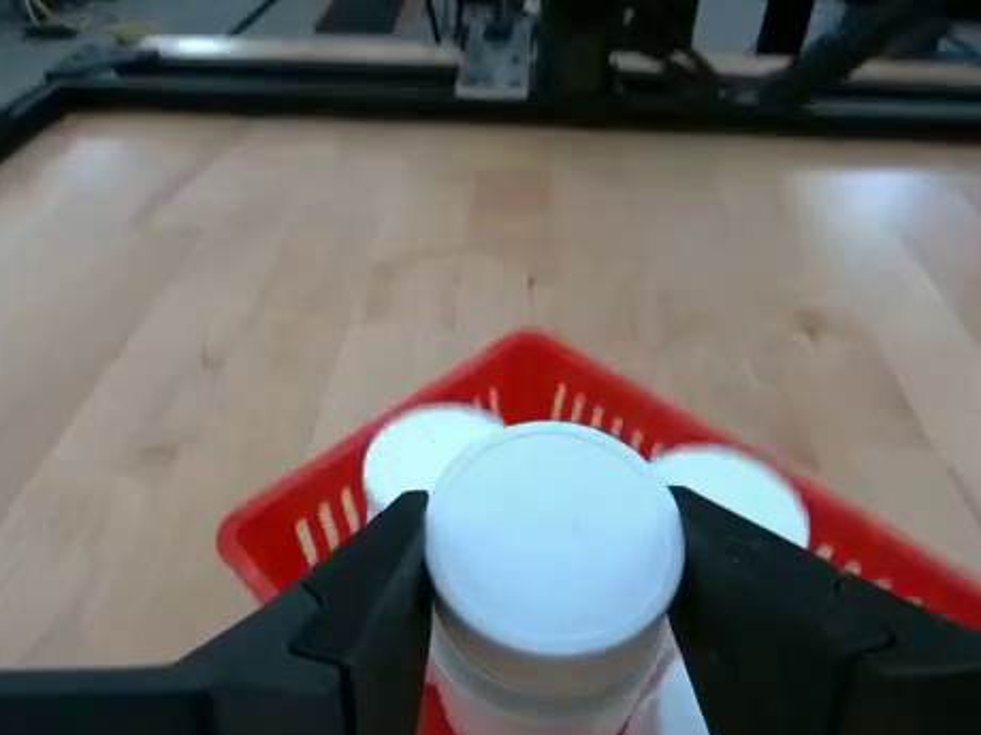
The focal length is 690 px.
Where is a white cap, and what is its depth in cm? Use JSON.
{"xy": [713, 469], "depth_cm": 15.4}
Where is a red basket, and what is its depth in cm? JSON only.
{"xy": [527, 380], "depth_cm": 21.5}
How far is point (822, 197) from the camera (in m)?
0.402
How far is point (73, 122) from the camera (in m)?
0.465
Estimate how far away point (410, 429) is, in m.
0.162
